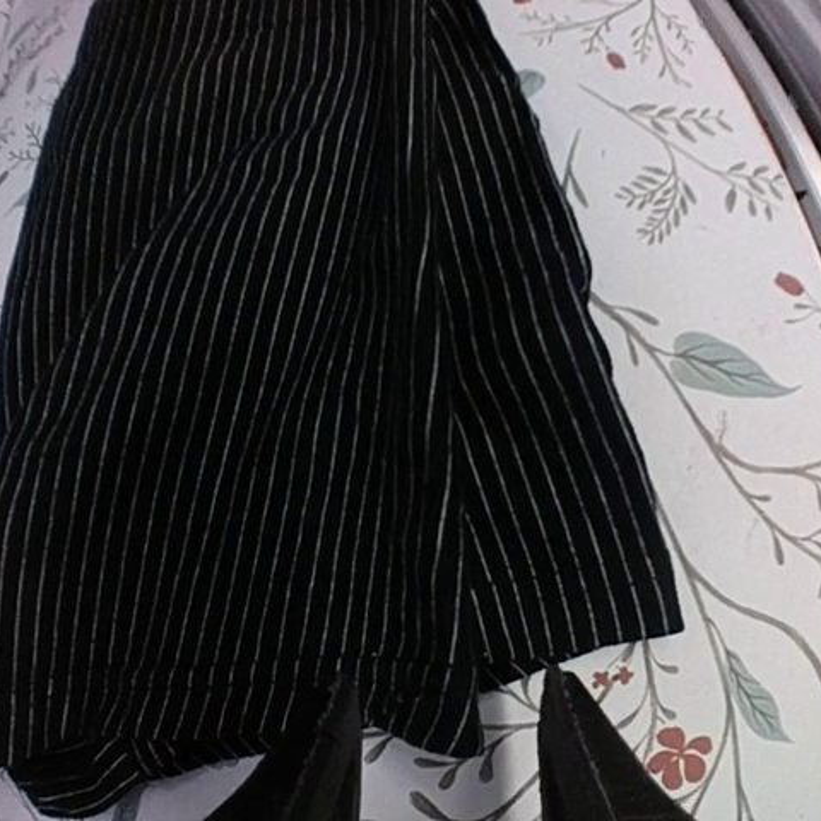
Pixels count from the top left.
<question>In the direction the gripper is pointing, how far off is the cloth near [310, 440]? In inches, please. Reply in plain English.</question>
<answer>The approach depth from the fingertips to the cloth near [310, 440] is about 2.1 inches.</answer>
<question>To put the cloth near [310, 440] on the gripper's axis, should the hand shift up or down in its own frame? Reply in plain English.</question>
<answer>In the gripper's own frame, the vertical direction toward the cloth near [310, 440] is up.</answer>
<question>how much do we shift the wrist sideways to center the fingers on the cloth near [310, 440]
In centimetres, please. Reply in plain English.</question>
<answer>The side-to-side move that centers the gripper on the cloth near [310, 440] is 3.3 centimetres left.</answer>
